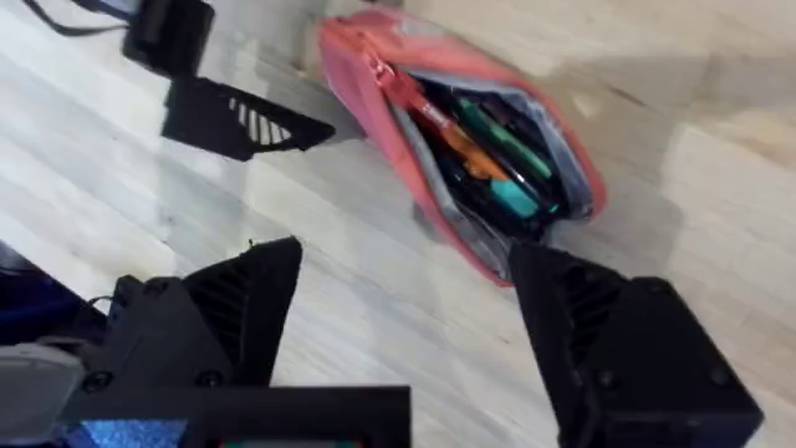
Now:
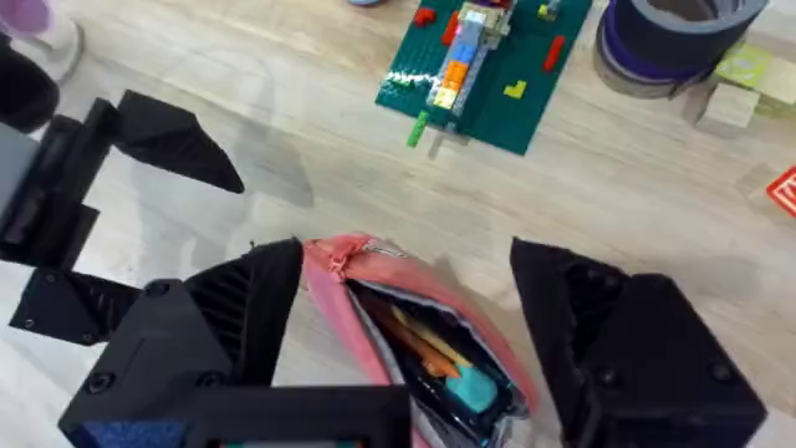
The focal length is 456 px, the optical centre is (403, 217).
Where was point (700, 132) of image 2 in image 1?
out of view
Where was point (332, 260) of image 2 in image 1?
[356, 37]
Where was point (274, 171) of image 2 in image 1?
out of view
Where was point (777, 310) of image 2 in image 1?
out of view
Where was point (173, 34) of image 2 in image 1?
out of view
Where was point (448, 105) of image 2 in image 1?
out of view
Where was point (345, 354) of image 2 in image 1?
[375, 156]
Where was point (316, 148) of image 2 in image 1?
out of view
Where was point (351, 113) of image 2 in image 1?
out of view
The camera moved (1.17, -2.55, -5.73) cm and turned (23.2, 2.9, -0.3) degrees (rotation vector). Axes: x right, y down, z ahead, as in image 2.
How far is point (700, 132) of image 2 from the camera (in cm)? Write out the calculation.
Same point in image 1: out of view, so can't triangulate
Depth ≈ 37.7 cm
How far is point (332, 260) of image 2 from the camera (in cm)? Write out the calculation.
Same point in image 1: (356, 37)
Lens distortion: small
Corrected for the turn = (356, 37) rotated by (-23.2, -2.9, 0.3) degrees = (337, 229)
Parallax in y = 229 − 260 = -31 px
Pixels from centre = 229 − 217 = 12 px
Depth = (focal length × move down − pixels from centre × move ahead) / parallax = (456 × (-2.55) − 12 × (-5.73)) / (-31) = (-1162.8 − (-68.76)) / (-31) = -1094.04 / (-31) = 35.3 cm
